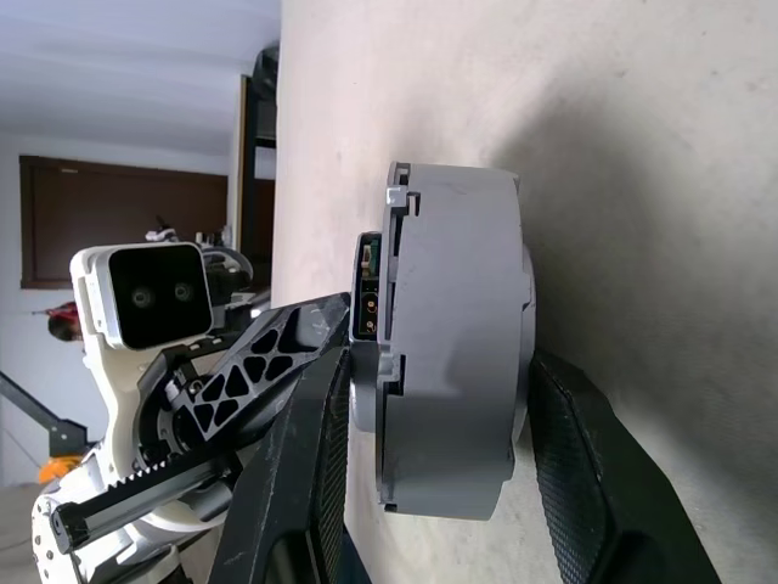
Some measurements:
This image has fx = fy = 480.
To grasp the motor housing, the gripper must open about 3.5 cm.
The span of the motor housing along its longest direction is 7.5 cm.
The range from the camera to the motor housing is 8.2 cm.
